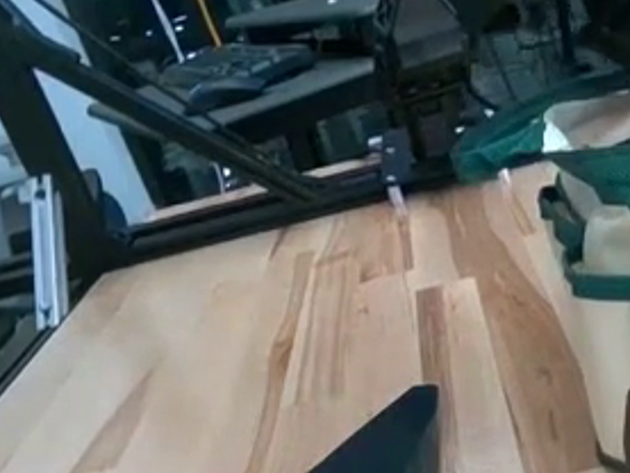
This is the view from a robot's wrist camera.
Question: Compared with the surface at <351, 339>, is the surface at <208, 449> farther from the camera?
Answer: nope

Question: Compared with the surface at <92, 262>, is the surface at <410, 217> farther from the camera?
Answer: nope

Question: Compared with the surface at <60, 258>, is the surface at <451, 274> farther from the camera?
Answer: nope

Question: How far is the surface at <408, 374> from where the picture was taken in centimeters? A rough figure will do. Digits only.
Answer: 43

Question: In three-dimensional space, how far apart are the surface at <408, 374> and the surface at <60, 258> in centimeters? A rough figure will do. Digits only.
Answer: 40

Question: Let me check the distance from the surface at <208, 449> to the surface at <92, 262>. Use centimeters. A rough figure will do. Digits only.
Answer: 39

